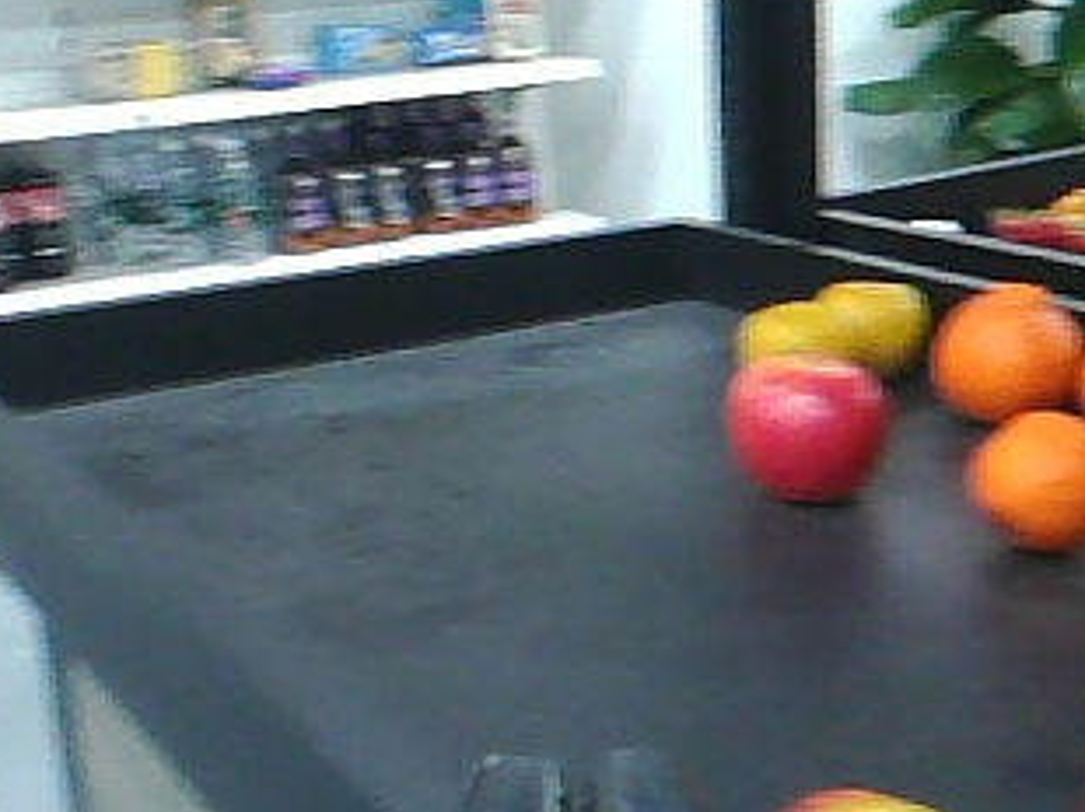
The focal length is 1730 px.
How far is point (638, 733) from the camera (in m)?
0.78
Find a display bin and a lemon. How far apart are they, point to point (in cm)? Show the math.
Display bin: pixel (386, 526), depth ~ 104.4 cm
Lemon: pixel (887, 313), depth ~ 127.2 cm
Offset across the image ~ 37.6 cm
Depth offset = 127.2 - 104.4 = 22.8 cm
Distance = sqrt(offset across the image**2 + depth offset**2) = sqrt(37.6**2 + 22.8**2) = 44.0 cm
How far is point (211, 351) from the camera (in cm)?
138.5
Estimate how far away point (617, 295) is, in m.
1.57
